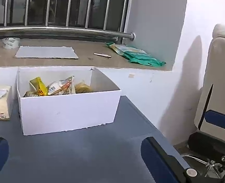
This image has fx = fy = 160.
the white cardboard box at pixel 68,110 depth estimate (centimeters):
40.5
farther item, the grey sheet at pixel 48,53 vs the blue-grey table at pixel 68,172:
grey sheet
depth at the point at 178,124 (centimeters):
117.7
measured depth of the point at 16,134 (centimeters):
36.2
